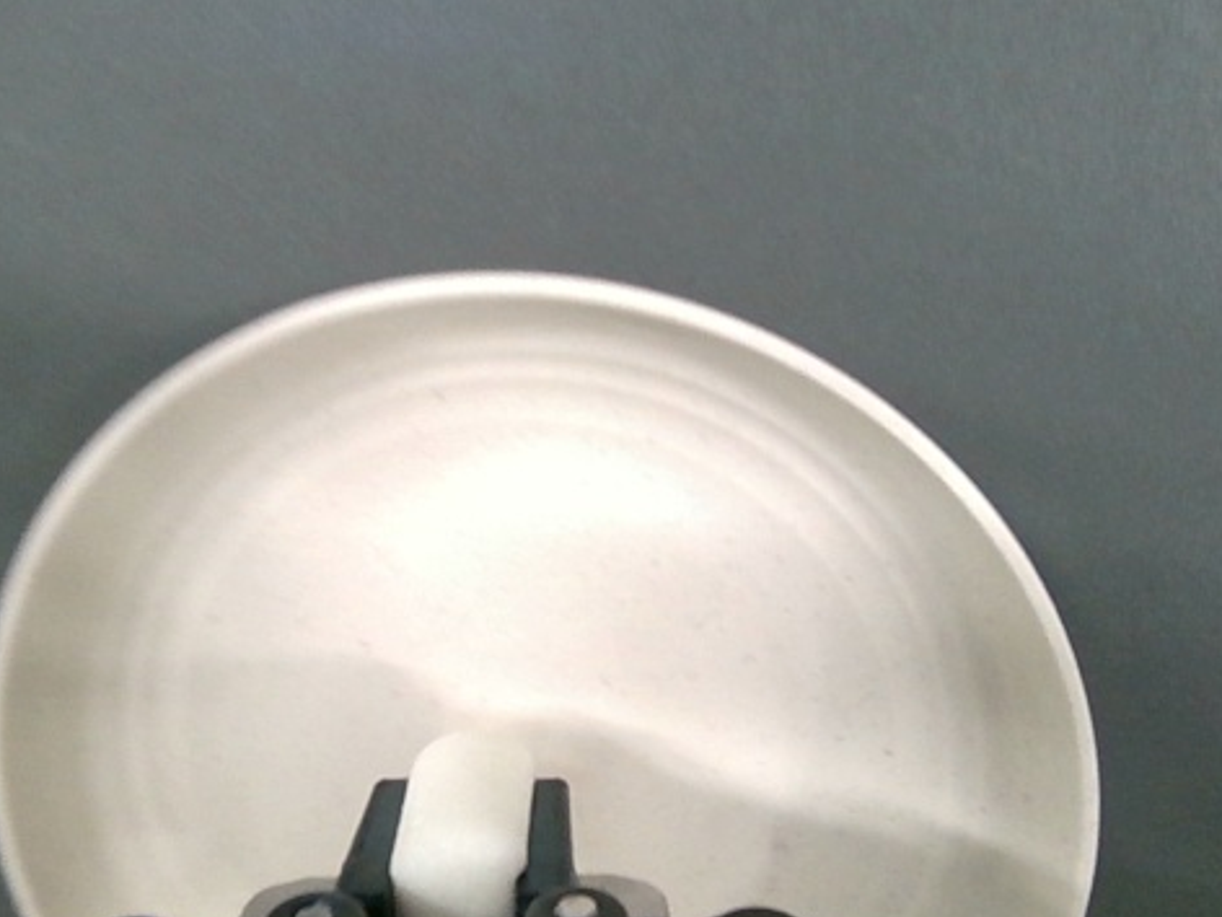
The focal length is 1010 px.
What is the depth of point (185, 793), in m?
0.20
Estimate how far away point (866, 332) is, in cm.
16.7
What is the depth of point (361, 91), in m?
0.17
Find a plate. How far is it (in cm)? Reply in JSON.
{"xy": [583, 519], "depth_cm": 17.7}
